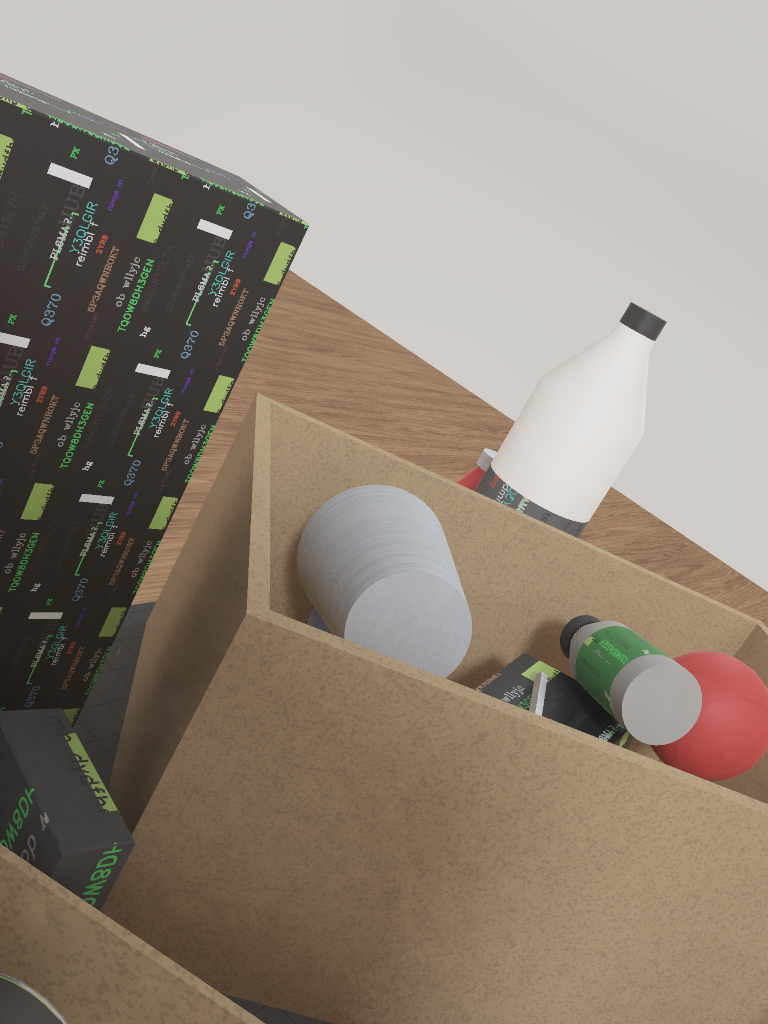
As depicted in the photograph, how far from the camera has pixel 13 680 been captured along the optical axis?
0.425m

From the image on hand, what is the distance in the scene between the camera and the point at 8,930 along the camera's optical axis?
32.8 centimetres

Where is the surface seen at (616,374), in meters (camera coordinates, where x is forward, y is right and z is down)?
(0.706, 0.167, -0.099)

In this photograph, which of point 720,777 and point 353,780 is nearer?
point 353,780

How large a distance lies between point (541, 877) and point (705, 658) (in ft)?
0.613

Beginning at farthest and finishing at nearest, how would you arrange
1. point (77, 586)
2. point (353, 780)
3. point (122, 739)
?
point (122, 739) > point (77, 586) > point (353, 780)

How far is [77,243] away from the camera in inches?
12.95

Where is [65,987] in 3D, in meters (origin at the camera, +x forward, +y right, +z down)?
(0.327, -0.106, 0.158)

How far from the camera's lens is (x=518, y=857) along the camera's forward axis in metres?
0.397

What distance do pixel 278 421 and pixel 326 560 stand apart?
0.381 feet

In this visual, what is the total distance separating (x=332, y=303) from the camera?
19.324 ft

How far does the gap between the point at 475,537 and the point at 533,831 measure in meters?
0.253

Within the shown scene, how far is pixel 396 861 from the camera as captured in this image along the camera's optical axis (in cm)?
39.1

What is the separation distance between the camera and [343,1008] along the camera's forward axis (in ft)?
1.383

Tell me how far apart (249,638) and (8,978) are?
0.412ft

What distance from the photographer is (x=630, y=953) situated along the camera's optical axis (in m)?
0.426

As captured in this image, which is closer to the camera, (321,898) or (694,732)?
(321,898)

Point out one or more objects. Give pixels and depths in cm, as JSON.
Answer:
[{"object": "bottle", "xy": [632, 679], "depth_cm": 48.3}]
